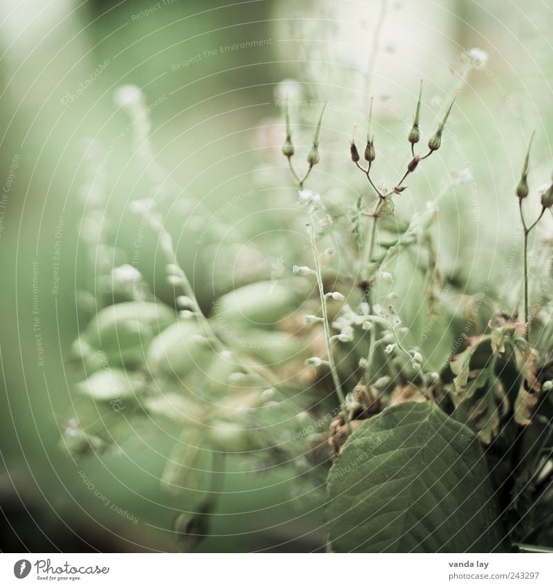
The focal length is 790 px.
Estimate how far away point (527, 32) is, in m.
0.24
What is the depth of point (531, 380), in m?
0.22
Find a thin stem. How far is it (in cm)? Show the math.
Position in the image: (325, 321)
Edge pixels: (309, 215), (350, 431)
Apparent size = √((350 - 309)² + (431 - 215)²) = 220 px
Actual size ≈ 6.2 cm
Depth = focal length · actual size / apparent size = 790 · 6.2 / 220 = 22.3 cm
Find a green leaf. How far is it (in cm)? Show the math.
Position in the image: (413, 486)
Edge pixels: (328, 475), (494, 500)
Apparent size = √((494 - 328)² + (500 - 475)²) = 168 px
Actual size ≈ 4.7 cm
Depth = focal length · actual size / apparent size = 790 · 4.7 / 168 = 22.1 cm
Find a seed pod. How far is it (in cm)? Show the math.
Position in the image: (525, 175)
Edge pixels: (520, 199), (532, 133)
Apparent size = √((532 - 520)² + (199 - 133)²) = 67 px
Actual size ≈ 1.9 cm
Depth = focal length · actual size / apparent size = 790 · 1.9 / 67 = 22.4 cm
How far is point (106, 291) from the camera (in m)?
0.24
